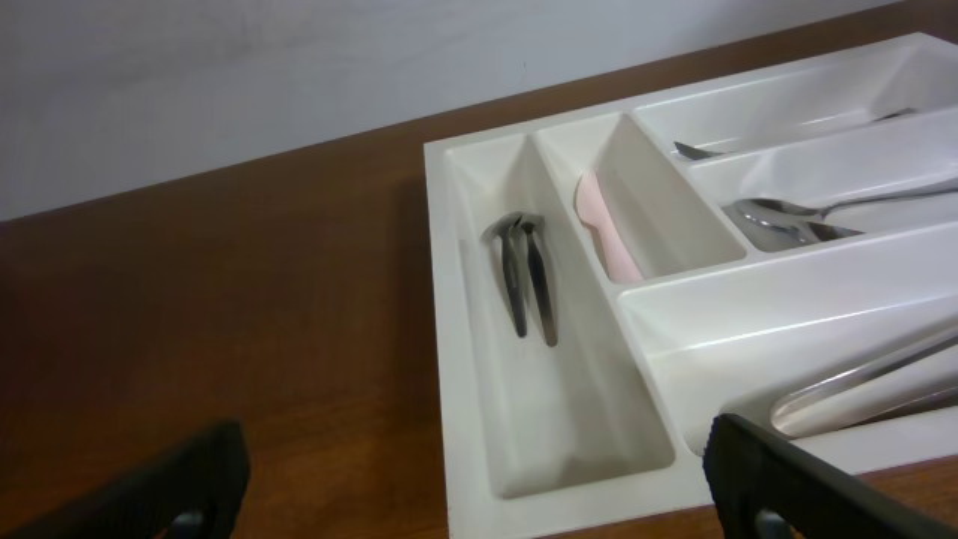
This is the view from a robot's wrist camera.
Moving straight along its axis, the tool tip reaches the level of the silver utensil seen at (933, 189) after 25.7 cm.
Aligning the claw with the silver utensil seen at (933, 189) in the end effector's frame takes 31.6 cm right and 2.5 cm down.
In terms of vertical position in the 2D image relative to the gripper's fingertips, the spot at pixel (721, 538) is further down.
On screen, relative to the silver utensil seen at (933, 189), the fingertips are lower.
